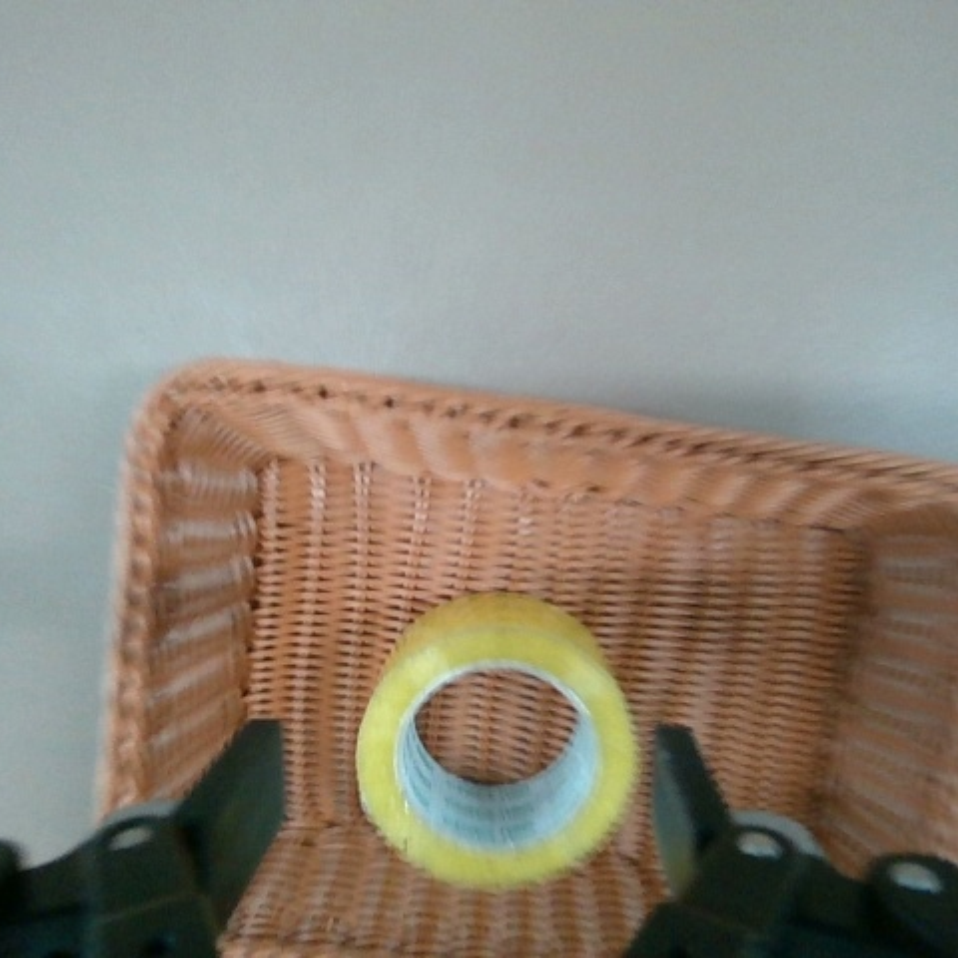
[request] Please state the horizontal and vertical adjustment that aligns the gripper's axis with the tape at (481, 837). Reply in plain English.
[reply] You'd move 0.2 in to the left and 3.8 in down.
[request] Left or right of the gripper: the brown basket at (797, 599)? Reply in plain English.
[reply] Should be right.
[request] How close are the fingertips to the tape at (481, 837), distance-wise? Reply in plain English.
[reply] Looks like 7.1 in.
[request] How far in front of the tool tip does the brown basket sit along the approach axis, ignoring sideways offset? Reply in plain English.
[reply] 7.7 in from the fingertips.
